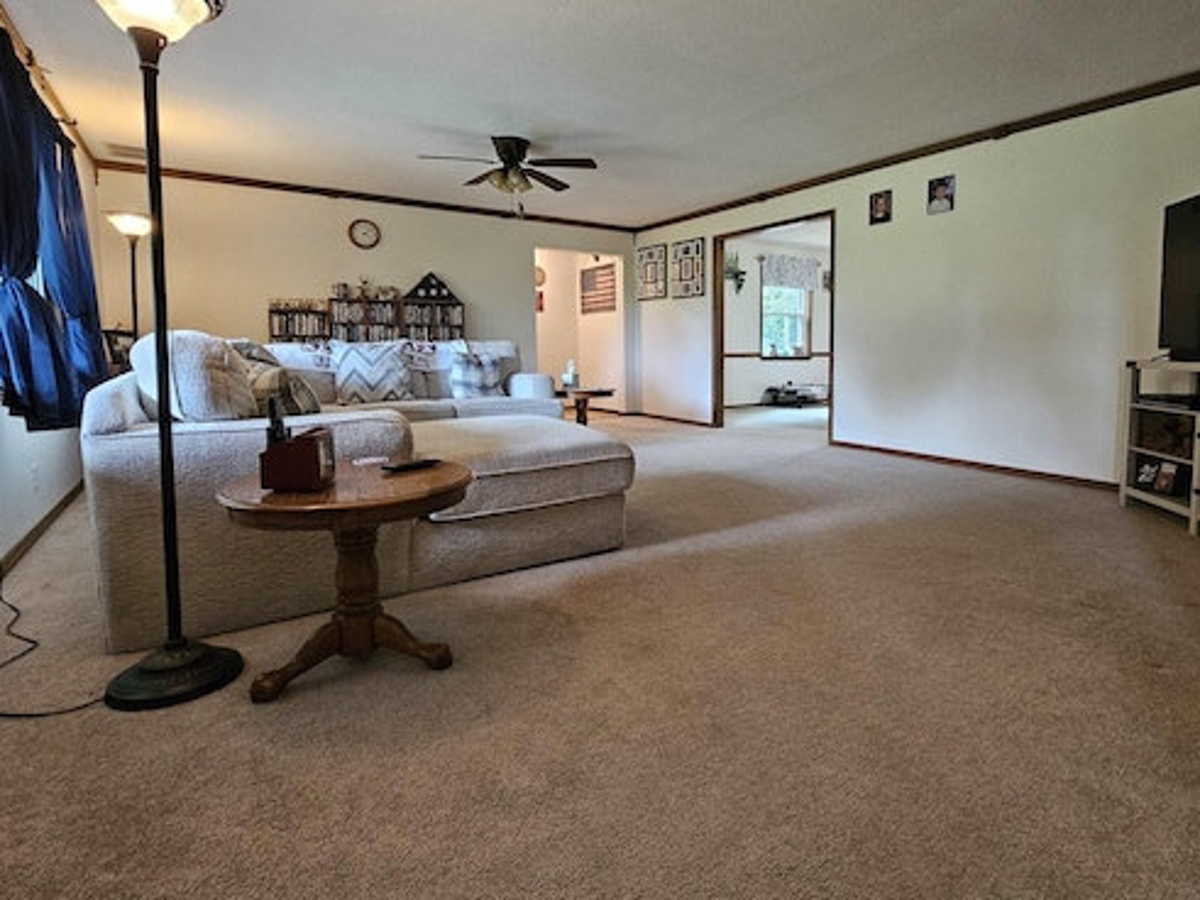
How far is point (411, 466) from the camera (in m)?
1.829
